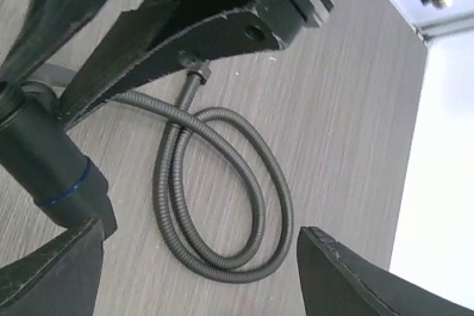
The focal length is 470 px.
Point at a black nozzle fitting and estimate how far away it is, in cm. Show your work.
Pixel: (18, 131)
Edge pixels: (22, 185), (70, 141)
Size in pixels = √((70 − 22)² + (185 − 141)²) = 65 px
Real size ≈ 2.2 cm
Depth = focal length × real size / size in pixels = 470 × 2.2 / 65 = 15.9 cm
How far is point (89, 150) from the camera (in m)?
0.415
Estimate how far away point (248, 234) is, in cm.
54.3
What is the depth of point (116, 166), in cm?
43.2
